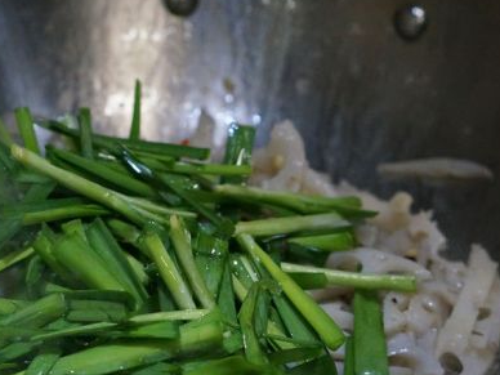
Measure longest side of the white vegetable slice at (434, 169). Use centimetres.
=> 4.8 centimetres
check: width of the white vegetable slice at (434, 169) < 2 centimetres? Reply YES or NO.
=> YES
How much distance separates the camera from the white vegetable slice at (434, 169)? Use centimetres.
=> 69.4 centimetres
